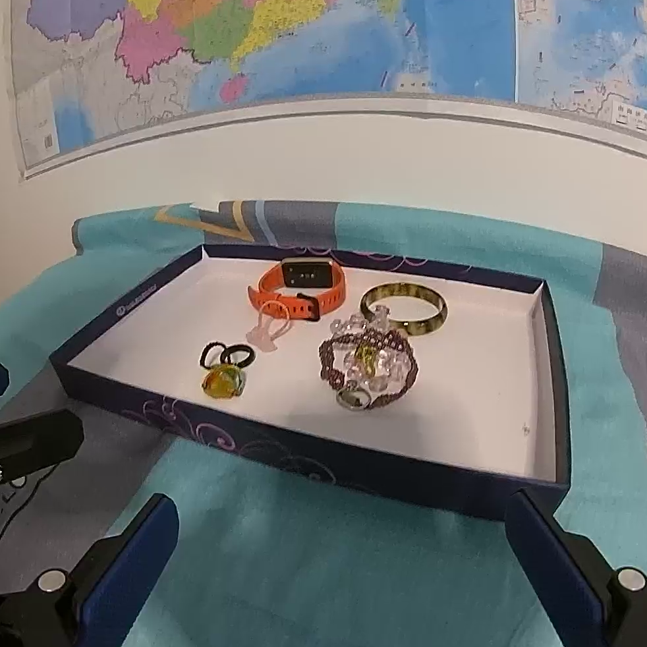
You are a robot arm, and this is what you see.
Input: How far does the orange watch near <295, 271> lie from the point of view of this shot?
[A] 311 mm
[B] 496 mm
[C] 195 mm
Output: [A]
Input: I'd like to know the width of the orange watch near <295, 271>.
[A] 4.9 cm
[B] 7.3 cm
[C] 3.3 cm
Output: [B]
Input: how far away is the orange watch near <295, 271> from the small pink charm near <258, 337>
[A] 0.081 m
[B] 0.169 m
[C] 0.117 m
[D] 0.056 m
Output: [A]
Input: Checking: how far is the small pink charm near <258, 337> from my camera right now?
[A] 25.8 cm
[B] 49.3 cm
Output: [A]
